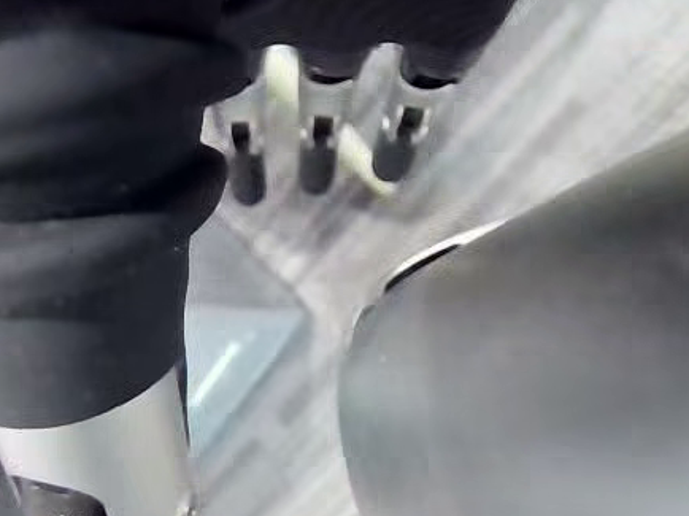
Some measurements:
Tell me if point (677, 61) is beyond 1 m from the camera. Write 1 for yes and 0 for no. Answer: 0
